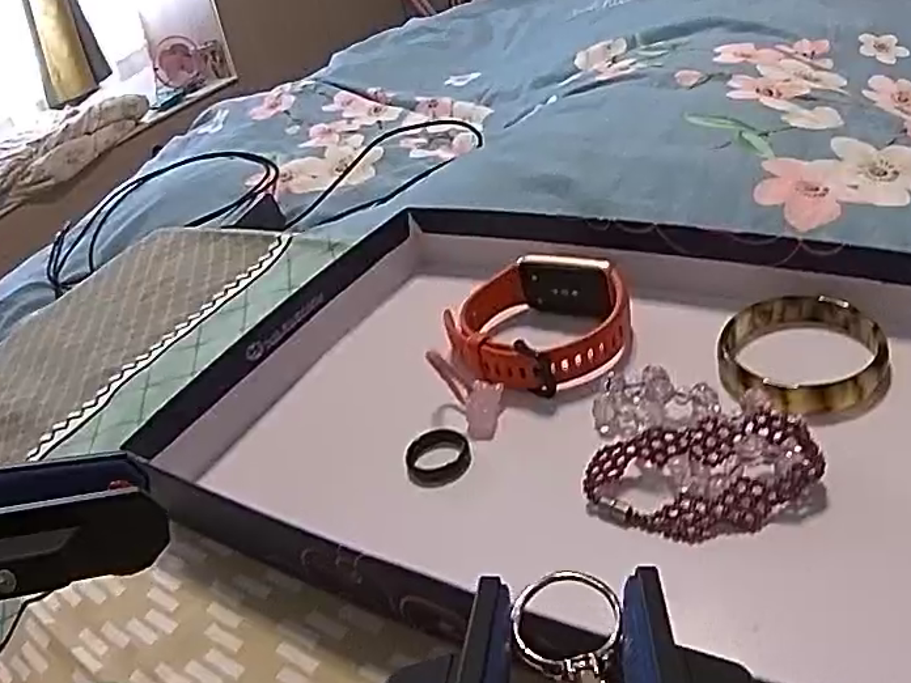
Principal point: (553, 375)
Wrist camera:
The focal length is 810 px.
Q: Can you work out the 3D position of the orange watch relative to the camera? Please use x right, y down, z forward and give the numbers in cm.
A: (-0.1, -4.7, 32.0)
